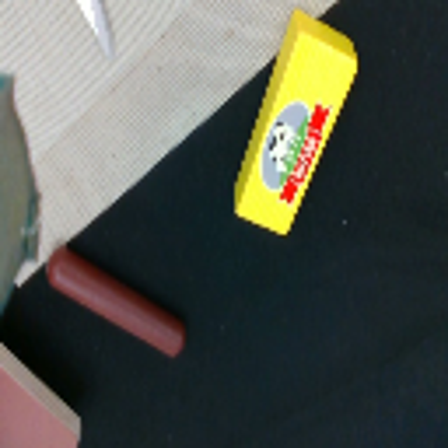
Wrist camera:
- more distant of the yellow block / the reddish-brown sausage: the reddish-brown sausage
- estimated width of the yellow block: 3.7 centimeters
